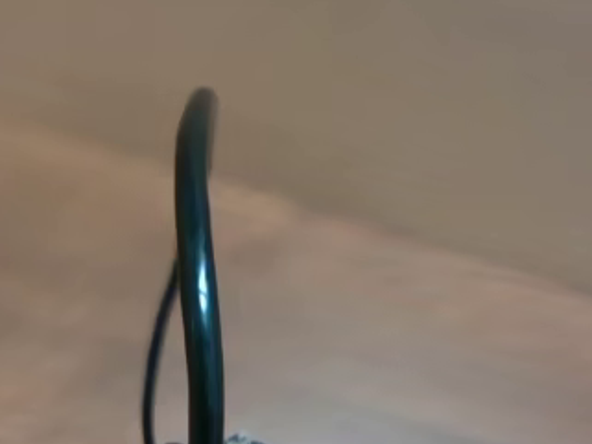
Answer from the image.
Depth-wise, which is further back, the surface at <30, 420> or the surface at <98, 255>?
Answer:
surface at <98, 255>
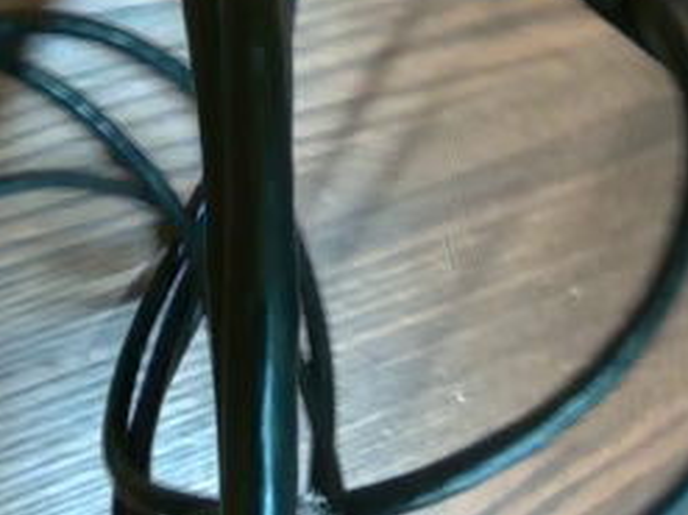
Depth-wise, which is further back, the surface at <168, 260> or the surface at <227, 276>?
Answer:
surface at <168, 260>
